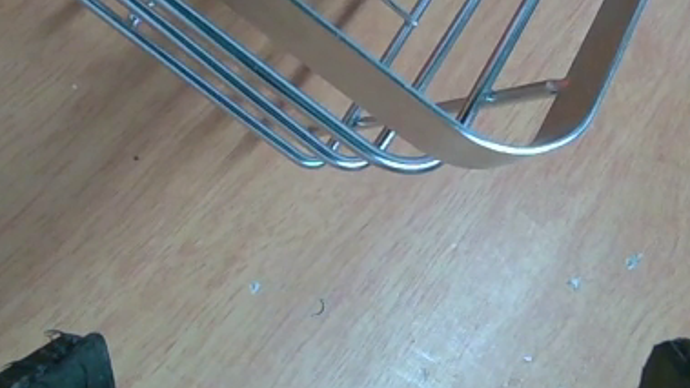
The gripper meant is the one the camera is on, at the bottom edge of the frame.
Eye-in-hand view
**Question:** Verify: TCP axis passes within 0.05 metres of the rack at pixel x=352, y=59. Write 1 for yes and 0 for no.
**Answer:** 1

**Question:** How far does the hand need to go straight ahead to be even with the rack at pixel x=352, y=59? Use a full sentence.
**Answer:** In the gripper's forward direction, the gap from the tips to the rack at pixel x=352, y=59 measures 0.036 metres.

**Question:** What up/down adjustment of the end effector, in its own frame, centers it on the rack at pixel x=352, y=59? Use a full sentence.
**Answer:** The TCP, moving up or down in gripper coordinates to center on the rack at pixel x=352, y=59, needs to go 0.032 metres up.

